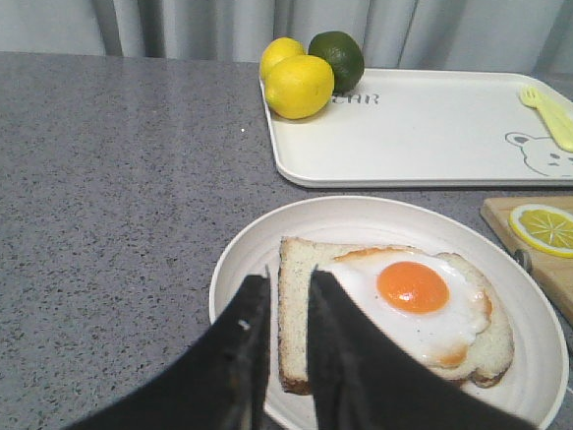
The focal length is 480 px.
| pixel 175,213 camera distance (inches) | 14.8 |
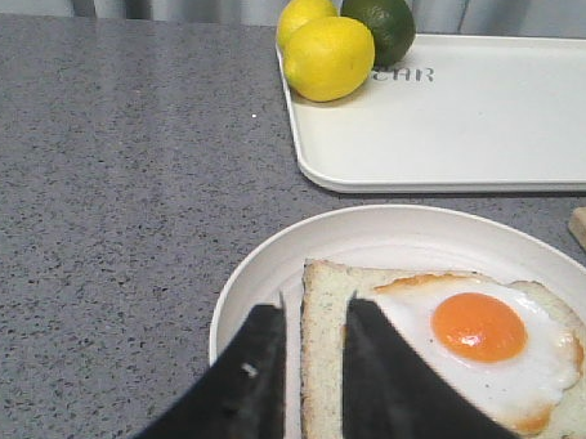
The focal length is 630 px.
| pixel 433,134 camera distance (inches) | 18.8 |
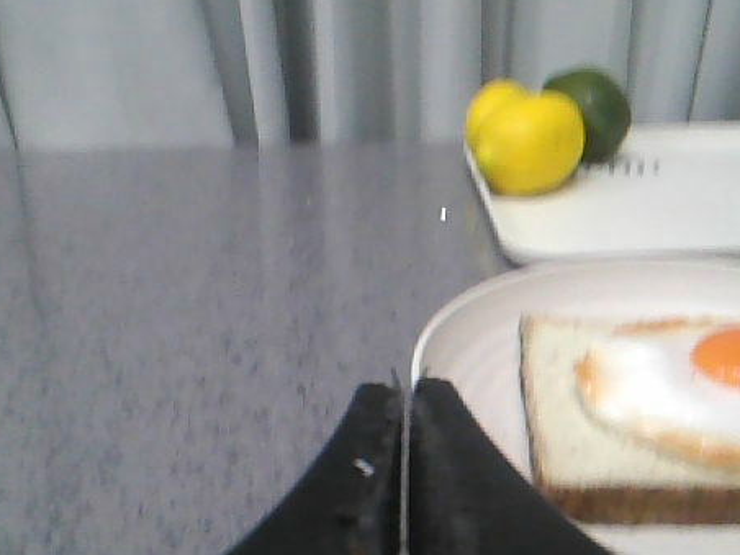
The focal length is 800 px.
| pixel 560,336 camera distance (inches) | 12.6 |
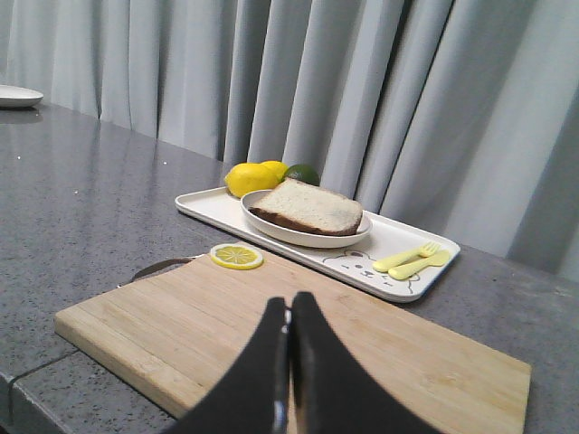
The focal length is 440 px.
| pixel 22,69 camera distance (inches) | 55.0 |
